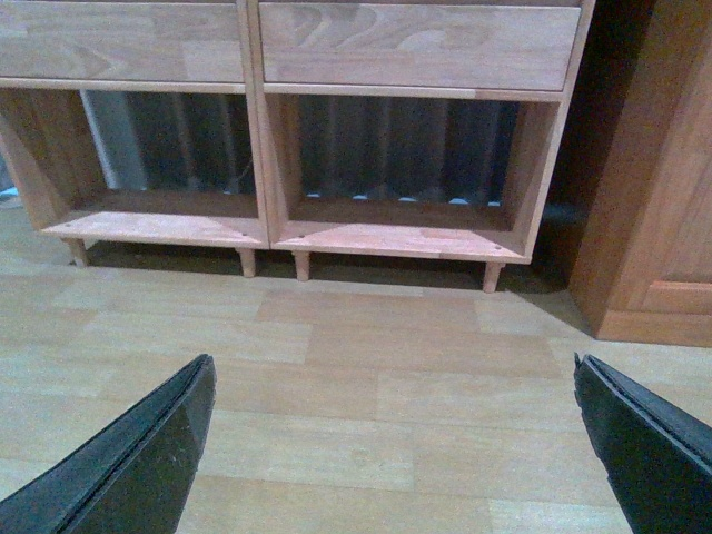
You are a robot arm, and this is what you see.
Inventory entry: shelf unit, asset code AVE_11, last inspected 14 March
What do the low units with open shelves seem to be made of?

Pale, natural-looking wood

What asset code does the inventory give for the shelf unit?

AVE_11

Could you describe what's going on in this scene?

The view looks across a bare floor towards two low units standing side by side on short legs, each with a drawer front above an empty open shelf. Pleated curtain-like material shows behind them, and part of another cabinet stands on the right. The tips of a gripper reach in from the lower left and right corners.

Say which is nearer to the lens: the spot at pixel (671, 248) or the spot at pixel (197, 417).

Pretty sure it's the spot at pixel (197, 417).

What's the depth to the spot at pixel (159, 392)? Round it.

About 8 centimetres from the camera.

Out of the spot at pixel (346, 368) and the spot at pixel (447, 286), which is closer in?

It looks like the spot at pixel (346, 368) is nearer.

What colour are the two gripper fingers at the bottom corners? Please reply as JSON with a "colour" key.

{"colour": "black"}

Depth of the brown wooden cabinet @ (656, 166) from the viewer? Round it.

That's 74 centimetres.

